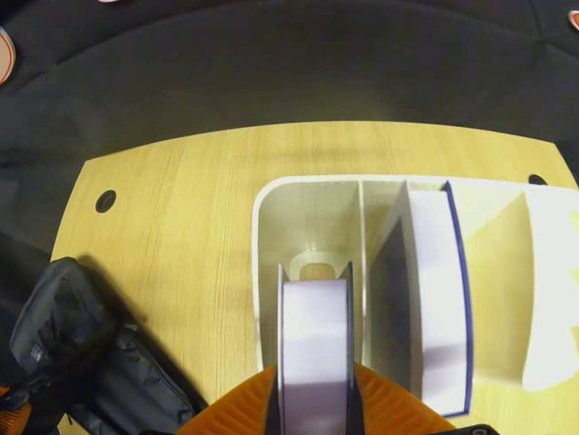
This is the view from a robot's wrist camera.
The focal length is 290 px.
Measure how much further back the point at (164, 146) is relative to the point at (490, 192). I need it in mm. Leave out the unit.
327

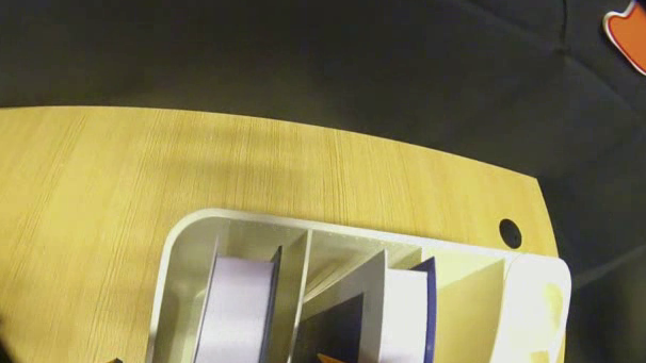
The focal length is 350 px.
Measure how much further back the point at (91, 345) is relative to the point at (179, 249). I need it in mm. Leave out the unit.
57

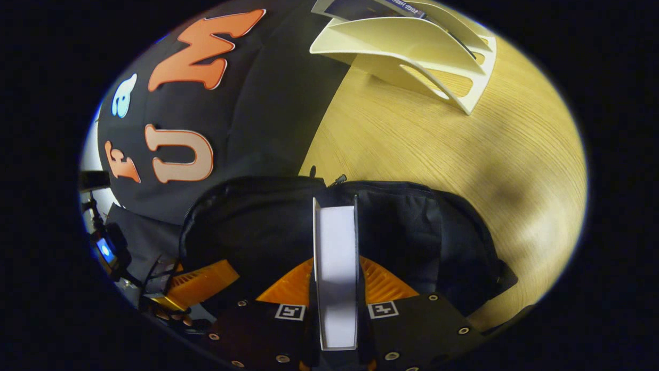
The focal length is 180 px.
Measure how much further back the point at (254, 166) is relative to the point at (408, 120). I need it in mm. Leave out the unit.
397

